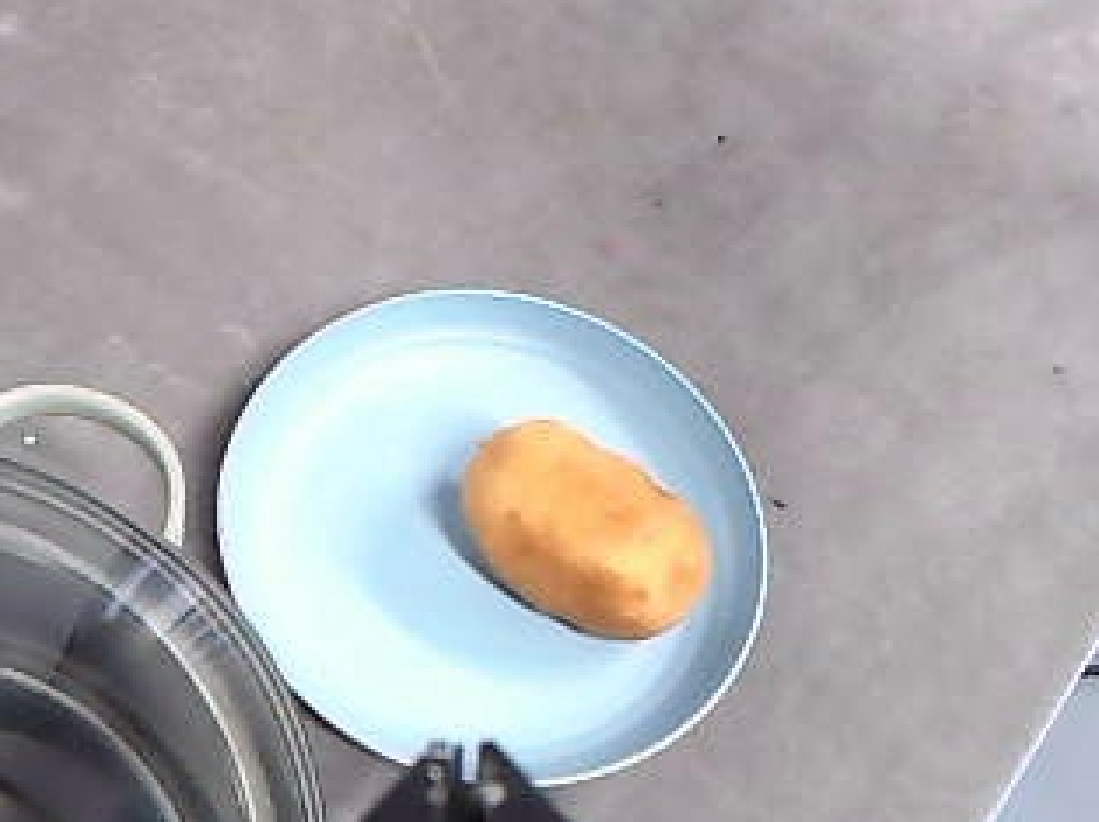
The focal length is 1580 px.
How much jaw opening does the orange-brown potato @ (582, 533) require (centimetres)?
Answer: 6.5cm
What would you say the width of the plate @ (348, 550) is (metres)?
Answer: 0.201m
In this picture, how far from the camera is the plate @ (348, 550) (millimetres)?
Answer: 577mm
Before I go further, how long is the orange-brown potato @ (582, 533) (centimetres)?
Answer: 9.5cm
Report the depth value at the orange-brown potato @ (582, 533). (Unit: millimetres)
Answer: 557mm
